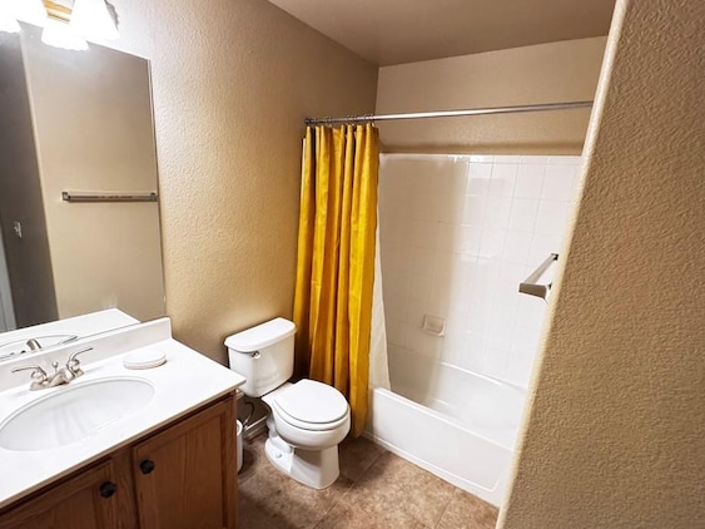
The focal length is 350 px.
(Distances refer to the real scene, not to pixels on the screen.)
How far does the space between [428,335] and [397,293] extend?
15.2 inches

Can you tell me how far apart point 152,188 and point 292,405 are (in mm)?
1179

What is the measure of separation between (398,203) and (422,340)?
40.6 inches

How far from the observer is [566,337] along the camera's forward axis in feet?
1.43

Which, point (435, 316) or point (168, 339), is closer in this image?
point (168, 339)

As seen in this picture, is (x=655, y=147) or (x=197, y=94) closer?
(x=655, y=147)

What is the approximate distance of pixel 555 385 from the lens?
452 millimetres

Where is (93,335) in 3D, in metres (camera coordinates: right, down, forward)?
(-1.03, 0.28, 1.35)

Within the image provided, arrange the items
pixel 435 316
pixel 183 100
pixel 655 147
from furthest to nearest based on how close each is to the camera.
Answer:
pixel 435 316
pixel 183 100
pixel 655 147

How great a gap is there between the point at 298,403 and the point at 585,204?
161 cm

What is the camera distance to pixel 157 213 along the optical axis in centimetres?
149

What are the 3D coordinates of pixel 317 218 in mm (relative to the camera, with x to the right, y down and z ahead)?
(-208, -262, 2043)

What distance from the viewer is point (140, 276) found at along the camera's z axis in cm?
149

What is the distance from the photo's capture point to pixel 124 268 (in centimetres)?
144

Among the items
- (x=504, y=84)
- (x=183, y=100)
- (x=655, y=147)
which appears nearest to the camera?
(x=655, y=147)

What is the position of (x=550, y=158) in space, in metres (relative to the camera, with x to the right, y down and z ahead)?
(1.12, -0.60, 2.01)

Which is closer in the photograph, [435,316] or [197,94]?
[197,94]

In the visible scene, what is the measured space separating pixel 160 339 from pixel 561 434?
5.21 ft

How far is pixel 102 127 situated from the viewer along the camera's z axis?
1325 millimetres

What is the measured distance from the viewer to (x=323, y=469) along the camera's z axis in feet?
5.64

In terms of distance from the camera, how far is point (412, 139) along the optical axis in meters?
2.46

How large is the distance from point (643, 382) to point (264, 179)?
5.91 feet

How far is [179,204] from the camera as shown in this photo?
1557 mm
